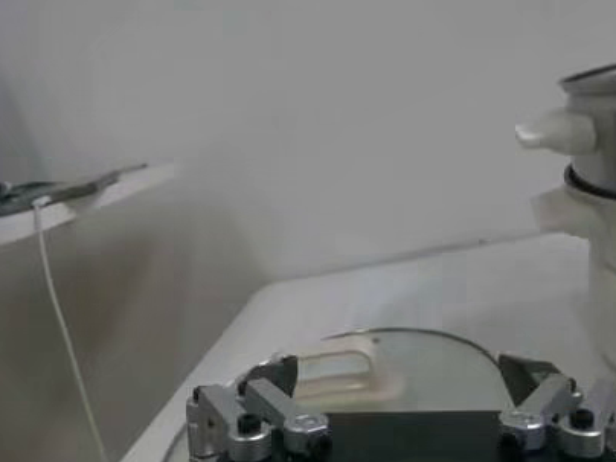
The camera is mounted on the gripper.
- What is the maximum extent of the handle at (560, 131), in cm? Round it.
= 5
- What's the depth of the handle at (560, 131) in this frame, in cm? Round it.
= 33
